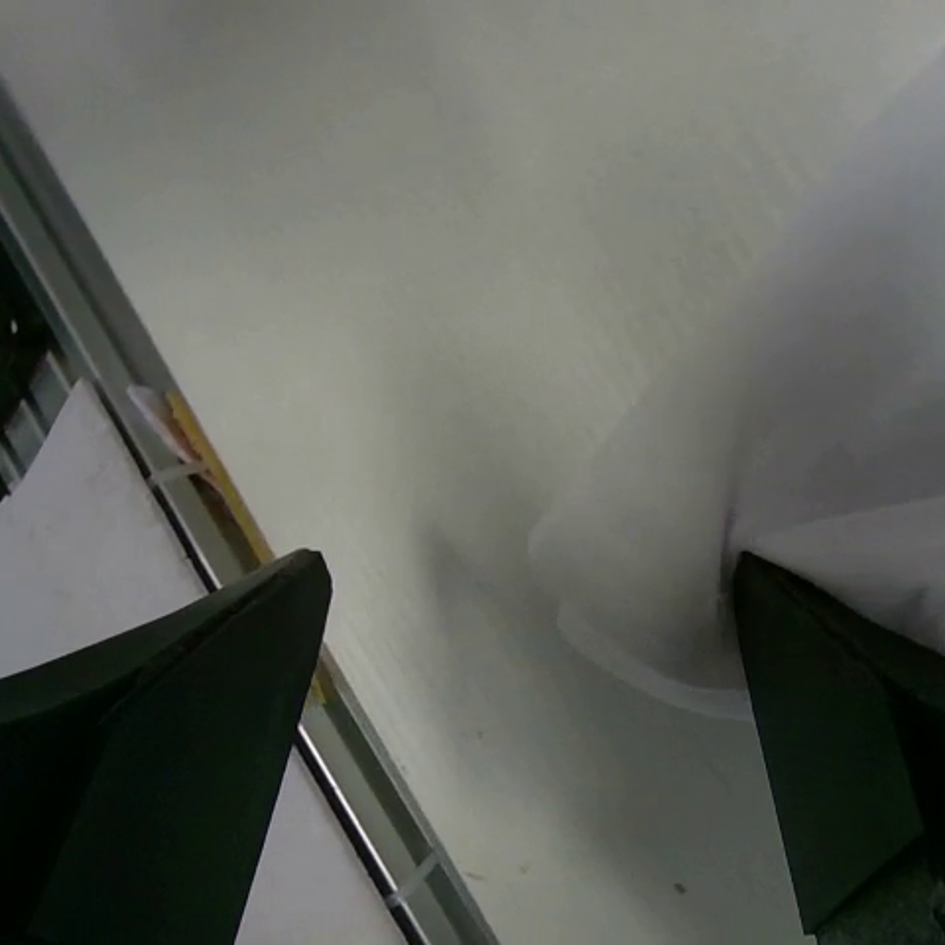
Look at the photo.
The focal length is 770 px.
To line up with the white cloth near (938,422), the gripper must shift right.
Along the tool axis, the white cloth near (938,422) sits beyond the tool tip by 6mm.
